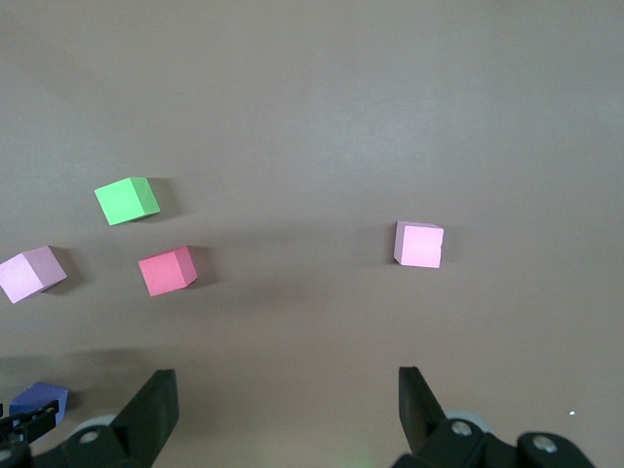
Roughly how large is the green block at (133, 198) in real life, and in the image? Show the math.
Real span ≈ 7.7 cm
Edge pixels: (102, 208), (152, 192)
Span in the image = √((152 - 102)² + (208 - 192)²) = 52 px
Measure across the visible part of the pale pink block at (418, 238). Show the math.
Real span ≈ 6.4 cm
Edge pixels: (416, 265), (420, 223)
Span in the image = √((420 - 416)² + (265 - 223)²) = 42 px
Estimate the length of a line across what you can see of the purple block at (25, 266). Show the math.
Real span ≈ 6.4 cm
Edge pixels: (19, 253), (38, 291)
Span in the image = √((38 - 19)² + (291 - 253)²) = 42 px
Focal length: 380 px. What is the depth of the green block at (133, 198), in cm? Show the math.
Depth = focal length × real span / span in the image = 380 × 7.7 / 52 = 56.3 cm
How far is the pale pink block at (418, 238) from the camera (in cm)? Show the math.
Depth = focal length × real span / span in the image = 380 × 6.4 / 42 = 57.9 cm
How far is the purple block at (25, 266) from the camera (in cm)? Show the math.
Depth = focal length × real span / span in the image = 380 × 6.4 / 42 = 57.9 cm
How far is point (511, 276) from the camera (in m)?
0.640
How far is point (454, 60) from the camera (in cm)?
58.4
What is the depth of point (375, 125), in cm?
60.2
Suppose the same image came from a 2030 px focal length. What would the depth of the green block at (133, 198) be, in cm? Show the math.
Depth = focal length × real span / span in the image = 2030 × 7.7 / 52 = 300.6 cm
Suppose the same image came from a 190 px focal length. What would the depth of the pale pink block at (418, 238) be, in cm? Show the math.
Depth = focal length × real span / span in the image = 190 × 6.4 / 42 = 29.0 cm
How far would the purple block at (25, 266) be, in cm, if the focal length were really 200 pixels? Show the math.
Depth = focal length × real span / span in the image = 200 × 6.4 / 42 = 30.5 cm
